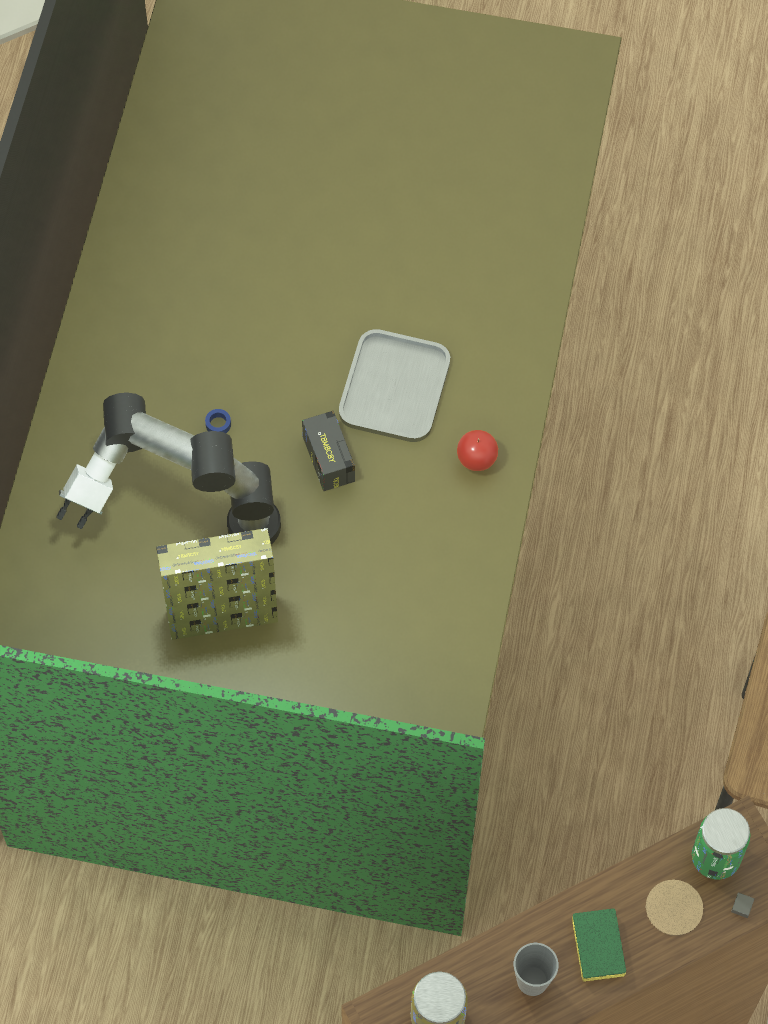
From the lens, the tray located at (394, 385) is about 5.02 meters away.
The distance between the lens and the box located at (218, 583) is 4.60 meters.
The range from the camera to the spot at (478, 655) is 4.78 meters.
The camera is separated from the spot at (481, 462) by 4.89 meters.
